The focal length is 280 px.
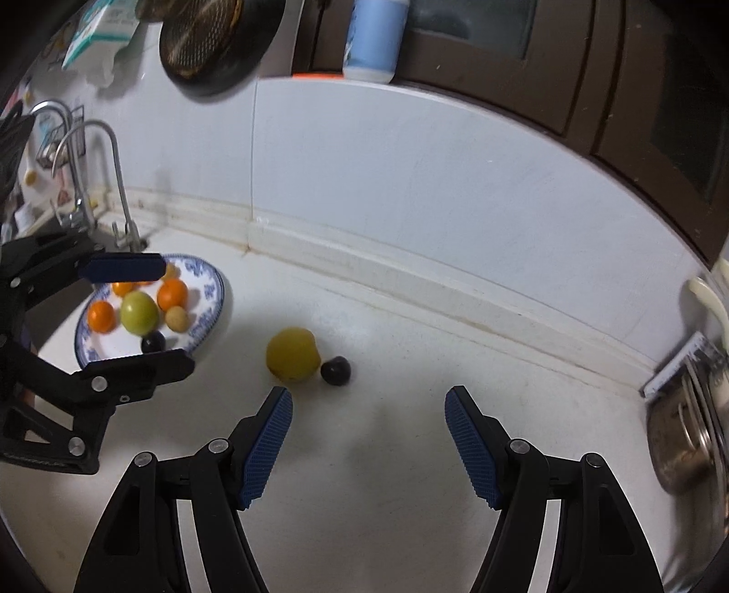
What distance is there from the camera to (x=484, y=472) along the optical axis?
0.233ft

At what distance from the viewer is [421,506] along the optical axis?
0.187m

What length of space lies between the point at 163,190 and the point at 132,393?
0.486 m

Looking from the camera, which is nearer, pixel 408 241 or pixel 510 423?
pixel 510 423

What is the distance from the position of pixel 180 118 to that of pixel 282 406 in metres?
0.454

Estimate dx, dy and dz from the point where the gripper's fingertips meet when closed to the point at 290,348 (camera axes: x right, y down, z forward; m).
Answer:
(-0.066, -0.008, 0.097)

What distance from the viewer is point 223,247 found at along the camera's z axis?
1.252 ft

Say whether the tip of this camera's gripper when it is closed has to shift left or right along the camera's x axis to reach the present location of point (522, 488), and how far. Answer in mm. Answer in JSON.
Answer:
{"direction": "right", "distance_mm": 40}

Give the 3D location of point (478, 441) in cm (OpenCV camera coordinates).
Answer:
(3.5, 4.1, 7.9)

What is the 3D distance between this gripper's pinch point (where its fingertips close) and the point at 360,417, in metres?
0.123

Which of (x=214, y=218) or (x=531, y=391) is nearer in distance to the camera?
(x=531, y=391)

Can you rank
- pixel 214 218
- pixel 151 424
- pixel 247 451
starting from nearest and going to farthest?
pixel 247 451 → pixel 151 424 → pixel 214 218

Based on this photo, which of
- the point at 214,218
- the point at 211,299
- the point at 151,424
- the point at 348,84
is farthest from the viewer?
the point at 214,218

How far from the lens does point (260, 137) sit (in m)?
0.281

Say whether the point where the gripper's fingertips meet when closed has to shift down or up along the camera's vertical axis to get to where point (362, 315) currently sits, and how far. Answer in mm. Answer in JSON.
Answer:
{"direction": "up", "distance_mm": 35}

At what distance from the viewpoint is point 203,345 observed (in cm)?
25.6

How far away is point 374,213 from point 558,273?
234 millimetres

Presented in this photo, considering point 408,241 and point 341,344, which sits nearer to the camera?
point 341,344

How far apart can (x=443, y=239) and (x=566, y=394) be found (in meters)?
0.259

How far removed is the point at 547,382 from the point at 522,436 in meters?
0.098

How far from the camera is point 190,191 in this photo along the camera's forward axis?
0.365m

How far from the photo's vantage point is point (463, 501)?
19.2 cm

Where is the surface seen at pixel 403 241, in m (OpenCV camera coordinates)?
(0.041, -0.087, 0.325)

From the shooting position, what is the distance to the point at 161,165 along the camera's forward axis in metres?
0.341

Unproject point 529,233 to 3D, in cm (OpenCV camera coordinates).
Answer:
(17.8, -8.9, 26.6)

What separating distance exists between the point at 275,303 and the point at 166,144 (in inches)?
13.81

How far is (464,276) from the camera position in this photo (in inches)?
12.85
